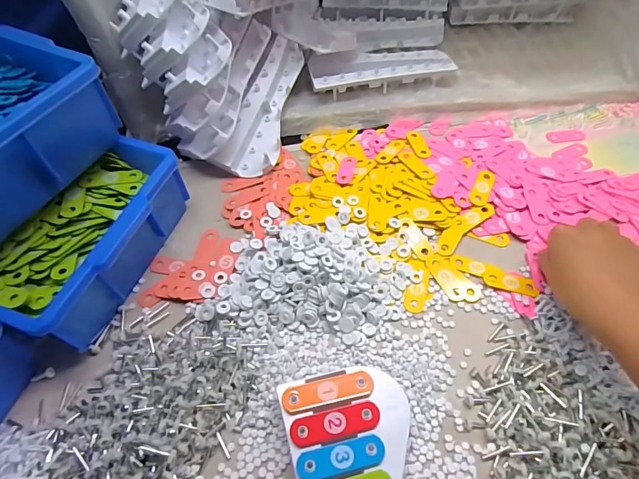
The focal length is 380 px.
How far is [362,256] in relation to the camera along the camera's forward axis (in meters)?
0.461

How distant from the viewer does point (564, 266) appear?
1.265 feet

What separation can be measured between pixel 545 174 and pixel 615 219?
0.104m

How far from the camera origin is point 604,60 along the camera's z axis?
64.7cm

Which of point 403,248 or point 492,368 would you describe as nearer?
point 492,368

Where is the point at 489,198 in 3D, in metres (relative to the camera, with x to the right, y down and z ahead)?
(0.229, -0.056, 0.519)

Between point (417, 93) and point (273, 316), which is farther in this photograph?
point (417, 93)

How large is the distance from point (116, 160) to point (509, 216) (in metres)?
0.517

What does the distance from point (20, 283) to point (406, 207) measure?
462 mm

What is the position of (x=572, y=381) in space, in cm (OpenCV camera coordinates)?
(25.7, 14.4, 39.0)

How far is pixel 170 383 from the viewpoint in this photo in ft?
1.250

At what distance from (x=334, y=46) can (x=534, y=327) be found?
1.529ft

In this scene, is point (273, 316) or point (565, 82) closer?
point (273, 316)

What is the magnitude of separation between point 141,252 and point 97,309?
0.081 meters

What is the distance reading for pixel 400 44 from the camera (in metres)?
0.698

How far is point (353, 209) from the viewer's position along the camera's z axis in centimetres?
50.5

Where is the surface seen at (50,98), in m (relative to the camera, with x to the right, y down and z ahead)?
(-0.268, -0.141, 0.383)

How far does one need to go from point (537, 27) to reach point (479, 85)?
24.4cm

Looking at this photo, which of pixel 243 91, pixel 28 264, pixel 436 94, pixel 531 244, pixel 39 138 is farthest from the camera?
pixel 436 94

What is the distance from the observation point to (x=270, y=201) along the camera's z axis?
20.81 inches

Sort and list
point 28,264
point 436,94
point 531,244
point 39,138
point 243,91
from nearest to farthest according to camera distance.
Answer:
point 39,138 → point 28,264 → point 531,244 → point 243,91 → point 436,94

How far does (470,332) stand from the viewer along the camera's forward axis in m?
0.428

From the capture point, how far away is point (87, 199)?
469mm
